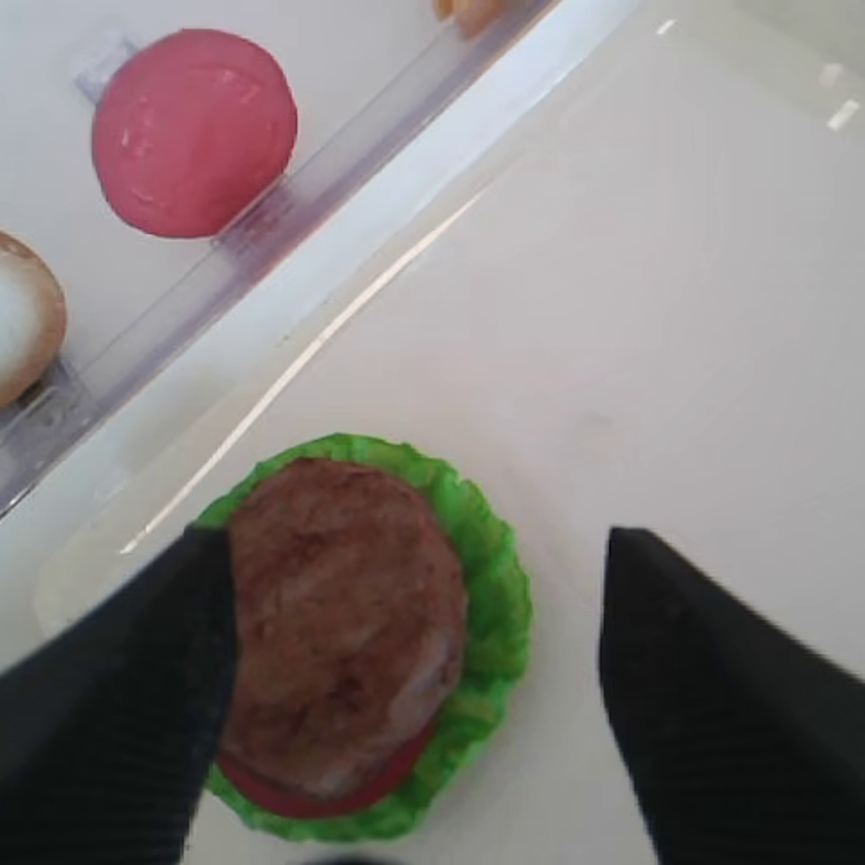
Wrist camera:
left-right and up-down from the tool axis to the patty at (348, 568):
18 millimeters left, 60 millimeters down
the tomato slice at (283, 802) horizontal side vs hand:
left
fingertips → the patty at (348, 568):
118 millimeters
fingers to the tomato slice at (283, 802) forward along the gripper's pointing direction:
82 millimeters
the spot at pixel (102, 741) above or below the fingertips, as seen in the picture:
below
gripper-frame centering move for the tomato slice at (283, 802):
36 millimeters left, 123 millimeters down
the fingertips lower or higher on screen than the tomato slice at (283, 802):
higher
